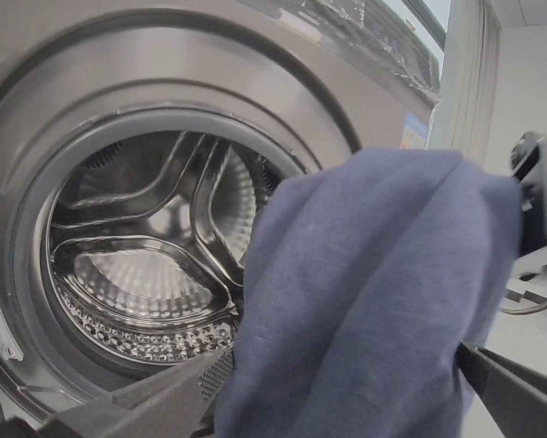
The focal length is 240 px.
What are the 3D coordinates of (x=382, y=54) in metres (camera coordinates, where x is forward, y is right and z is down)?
(0.217, 0.110, -0.188)

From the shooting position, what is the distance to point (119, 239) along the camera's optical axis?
431 mm

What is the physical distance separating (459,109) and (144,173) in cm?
174.3

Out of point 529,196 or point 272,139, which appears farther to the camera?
point 272,139

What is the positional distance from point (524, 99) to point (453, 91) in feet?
3.726

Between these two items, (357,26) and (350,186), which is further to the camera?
(357,26)

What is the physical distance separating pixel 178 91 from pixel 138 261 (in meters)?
0.388

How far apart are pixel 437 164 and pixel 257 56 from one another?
0.174 m

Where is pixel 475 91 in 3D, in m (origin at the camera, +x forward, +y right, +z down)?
(1.277, 1.481, -1.041)

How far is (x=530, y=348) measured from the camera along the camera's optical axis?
0.699 metres

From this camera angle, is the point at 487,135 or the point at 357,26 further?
the point at 487,135

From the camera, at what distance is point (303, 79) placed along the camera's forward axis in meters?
0.204

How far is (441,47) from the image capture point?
1.311 m

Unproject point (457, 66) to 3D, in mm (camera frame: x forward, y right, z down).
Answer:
(1125, 1154, -1073)

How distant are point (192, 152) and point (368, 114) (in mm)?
331

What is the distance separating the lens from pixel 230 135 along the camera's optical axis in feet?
0.627

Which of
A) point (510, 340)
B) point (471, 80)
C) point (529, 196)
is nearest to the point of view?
point (529, 196)

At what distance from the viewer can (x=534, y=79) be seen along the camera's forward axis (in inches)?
45.93

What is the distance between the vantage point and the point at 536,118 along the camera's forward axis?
1.199 m

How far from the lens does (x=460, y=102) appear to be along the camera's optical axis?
1.180m

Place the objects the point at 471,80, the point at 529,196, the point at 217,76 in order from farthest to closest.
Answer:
1. the point at 471,80
2. the point at 217,76
3. the point at 529,196

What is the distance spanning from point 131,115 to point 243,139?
0.283 feet

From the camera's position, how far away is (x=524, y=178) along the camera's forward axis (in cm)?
7.4
